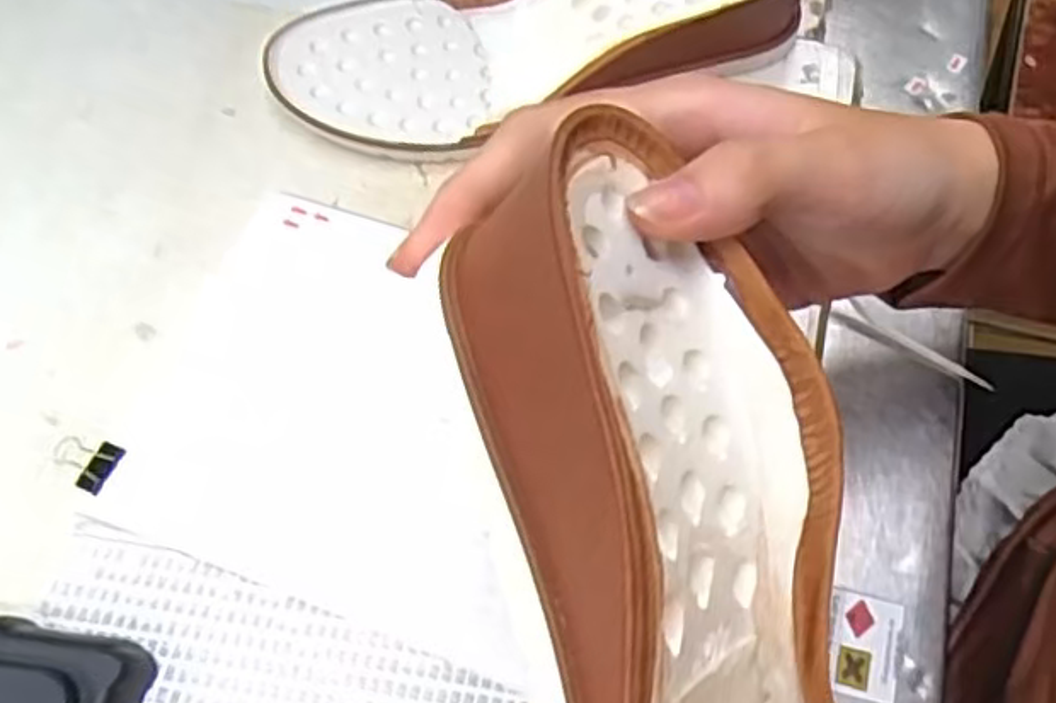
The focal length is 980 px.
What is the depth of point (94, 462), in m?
0.374
